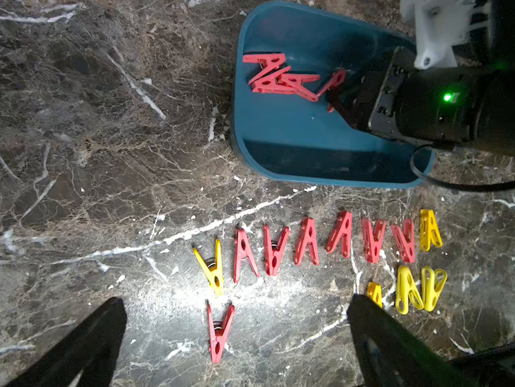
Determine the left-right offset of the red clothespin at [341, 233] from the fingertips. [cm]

I'd say 13.7 centimetres to the right.

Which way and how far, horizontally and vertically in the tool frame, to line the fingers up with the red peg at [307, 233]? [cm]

The alignment correction needed for the red peg at [307, 233] in the end effector's frame is 8.9 centimetres to the right and 9.9 centimetres down.

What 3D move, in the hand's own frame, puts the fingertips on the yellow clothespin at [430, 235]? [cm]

You'd move 29.6 centimetres to the right, 14.6 centimetres down and 20.8 centimetres forward.

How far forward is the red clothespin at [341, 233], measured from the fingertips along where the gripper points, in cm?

About 16.9 centimetres along the axis.

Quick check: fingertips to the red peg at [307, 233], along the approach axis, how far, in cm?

I'd say 15.9 centimetres.

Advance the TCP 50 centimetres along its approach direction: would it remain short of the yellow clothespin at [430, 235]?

No

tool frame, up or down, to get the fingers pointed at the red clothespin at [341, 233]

To aim directly at the red clothespin at [341, 233], the end effector must shift, in its own frame, down.

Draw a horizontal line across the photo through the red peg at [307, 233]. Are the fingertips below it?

Yes.

